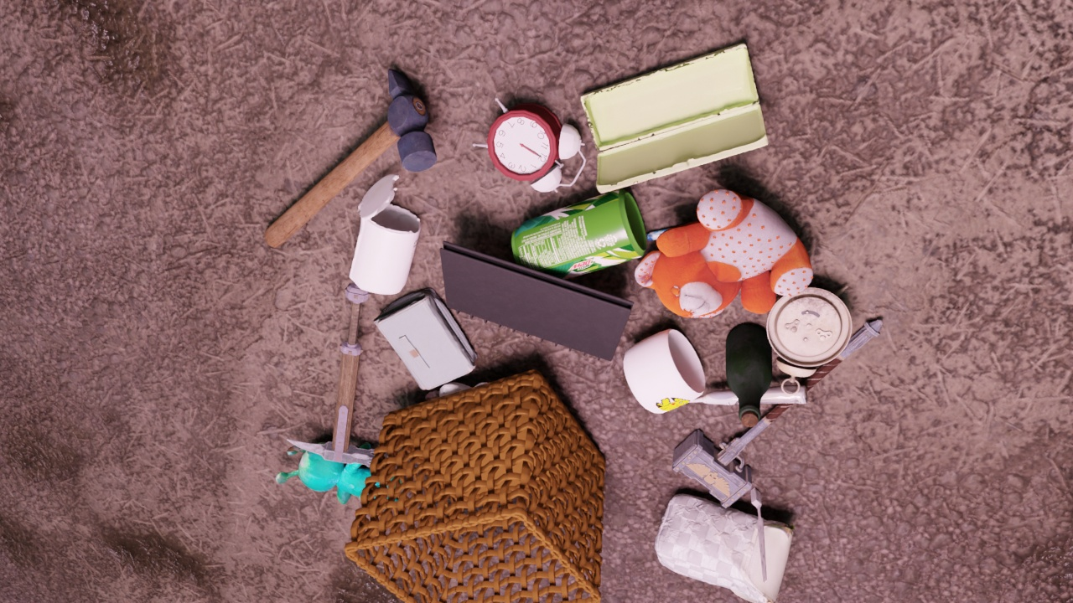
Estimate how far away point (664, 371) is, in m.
0.93
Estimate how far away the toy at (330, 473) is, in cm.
120.0
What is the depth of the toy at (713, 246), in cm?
87.9
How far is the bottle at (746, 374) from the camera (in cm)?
89.1
